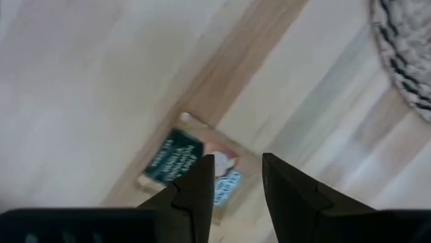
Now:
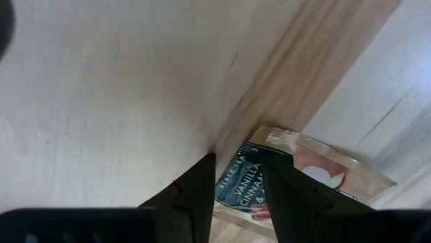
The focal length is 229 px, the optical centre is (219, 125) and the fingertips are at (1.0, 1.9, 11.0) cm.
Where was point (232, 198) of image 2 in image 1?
[159, 175]
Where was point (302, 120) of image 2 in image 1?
[216, 118]
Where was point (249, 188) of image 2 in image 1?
[174, 167]
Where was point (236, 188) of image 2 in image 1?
[164, 166]
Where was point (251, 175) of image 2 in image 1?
[176, 156]
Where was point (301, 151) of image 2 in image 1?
[209, 139]
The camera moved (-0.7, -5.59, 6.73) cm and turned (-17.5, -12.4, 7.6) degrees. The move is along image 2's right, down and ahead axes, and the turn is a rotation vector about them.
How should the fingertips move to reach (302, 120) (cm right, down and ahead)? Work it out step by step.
Same point in image 1: (216, 118)
Lens distortion: small
Corrected for the turn = (216, 118) rotated by (17.5, 12.4, -7.6) degrees = (262, 41)
Parallax in y = 41 - 120 = -79 px
Pixels from centre = 41 - 125 = -84 px
Depth = (focal length * move down - pixels from centre * move ahead) / parallax = (229 * (-5.59) - (-84) * 6.73) / (-79) = (-1280.11 - (-565.32)) / (-79) = -714.79 / (-79) = 9.0 cm
Right of the camera = (x - centre x) * depth / focal length = (302 - 219) * 9.0 / 229 = 3.3 cm
Down from the camera = (y - centre y) * depth / focal length = (120 - 125) * 9.0 / 229 = -0.2 cm
Offset = (right, down, depth) - fingertips = (3.3, -0.2, 9.0) - (1.0, 1.9, 11.0) = (2.3, -2.1, -2.0) cm
If I closed now, would that point be between the fingertips? no
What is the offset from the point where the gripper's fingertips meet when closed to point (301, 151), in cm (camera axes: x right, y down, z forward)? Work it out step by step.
Same point in image 1: (209, 139)
Lens distortion: small
Corrected for the turn = (209, 139) rotated by (17.5, 12.4, -7.6) degrees = (257, 65)
Parallax in y = 65 - 151 = -86 px
Pixels from centre = 65 - 125 = -60 px
Depth = (focal length * move down - pixels from centre * move ahead) / parallax = (229 * (-5.59) - (-60) * 6.73) / (-86) = (-1280.11 - (-403.8)) / (-86) = -876.31 / (-86) = 10.2 cm
Right of the camera = (x - centre x) * depth / focal length = (301 - 219) * 10.2 / 229 = 3.7 cm
Down from the camera = (y - centre y) * depth / focal length = (151 - 125) * 10.2 / 229 = 1.2 cm
Offset = (right, down, depth) - fingertips = (3.7, 1.2, 10.2) - (1.0, 1.9, 11.0) = (2.7, -0.7, -0.8) cm
If I closed now, would that point be between the fingertips? maybe
